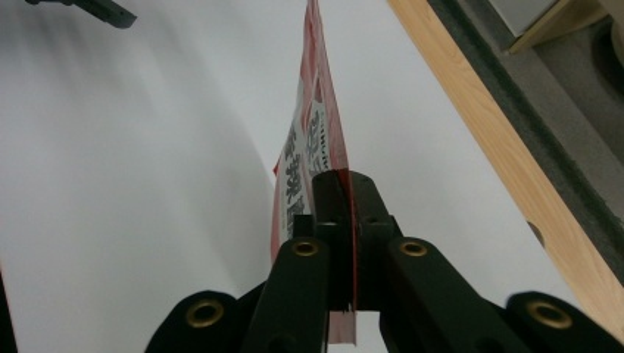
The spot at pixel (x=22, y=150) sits 29.9 cm from the camera.
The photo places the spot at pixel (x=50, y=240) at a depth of 27.8 cm.
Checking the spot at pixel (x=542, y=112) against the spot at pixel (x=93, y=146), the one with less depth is the spot at pixel (x=93, y=146).
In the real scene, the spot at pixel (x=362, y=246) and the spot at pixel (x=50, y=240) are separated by 31.5 cm, point to point.
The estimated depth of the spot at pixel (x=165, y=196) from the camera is 30.8 cm.
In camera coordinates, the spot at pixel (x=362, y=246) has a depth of 7.9 cm.
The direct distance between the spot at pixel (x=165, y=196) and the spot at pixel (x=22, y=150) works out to 13.8 cm.
